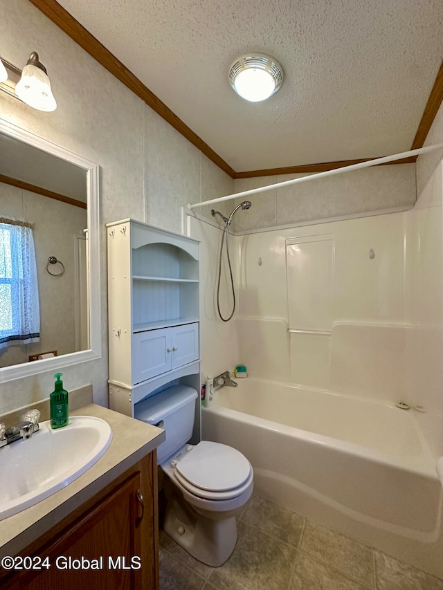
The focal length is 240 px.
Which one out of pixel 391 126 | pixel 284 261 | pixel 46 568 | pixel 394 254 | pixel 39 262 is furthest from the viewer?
pixel 284 261

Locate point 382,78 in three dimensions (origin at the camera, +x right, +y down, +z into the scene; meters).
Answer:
(0.85, -1.15, 1.29)

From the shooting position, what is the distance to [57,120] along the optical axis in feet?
3.70

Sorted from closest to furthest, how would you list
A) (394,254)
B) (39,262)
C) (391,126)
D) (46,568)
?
(46,568), (39,262), (391,126), (394,254)

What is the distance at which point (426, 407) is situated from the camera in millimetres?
1552

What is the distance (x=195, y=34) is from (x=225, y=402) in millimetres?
2530

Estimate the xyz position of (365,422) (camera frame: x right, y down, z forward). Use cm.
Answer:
(119, 105, 201)

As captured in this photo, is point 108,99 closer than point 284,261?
Yes

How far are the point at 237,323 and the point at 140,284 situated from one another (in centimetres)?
135

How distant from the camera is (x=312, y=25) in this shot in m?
1.08

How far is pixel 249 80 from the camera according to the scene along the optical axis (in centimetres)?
129

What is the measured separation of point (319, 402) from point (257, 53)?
2.49 m

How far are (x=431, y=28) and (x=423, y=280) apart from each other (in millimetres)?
1292

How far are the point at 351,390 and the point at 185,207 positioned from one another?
2.09m

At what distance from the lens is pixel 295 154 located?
2.06m

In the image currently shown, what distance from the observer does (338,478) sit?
1.42 m

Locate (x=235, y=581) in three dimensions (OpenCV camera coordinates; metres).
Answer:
(0.07, 1.39, 1.19)

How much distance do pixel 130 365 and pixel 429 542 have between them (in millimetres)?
1730

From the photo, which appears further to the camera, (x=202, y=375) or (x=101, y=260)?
(x=202, y=375)

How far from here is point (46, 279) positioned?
110 cm

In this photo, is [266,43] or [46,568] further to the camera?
[266,43]

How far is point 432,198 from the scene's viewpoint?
57.9 inches

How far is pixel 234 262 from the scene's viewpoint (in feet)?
8.54
